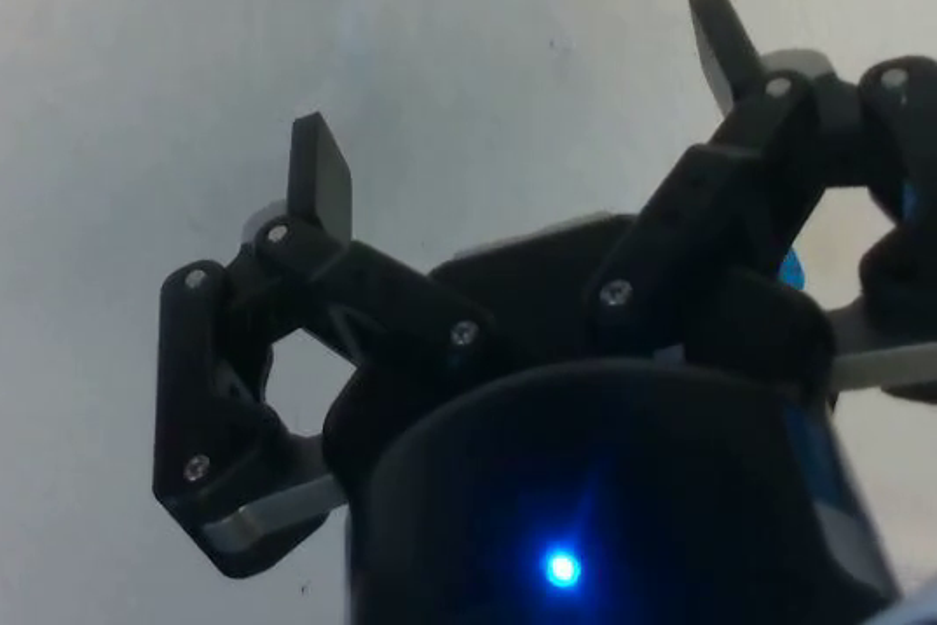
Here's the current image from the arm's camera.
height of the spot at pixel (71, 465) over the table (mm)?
~0mm
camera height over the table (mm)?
~360mm
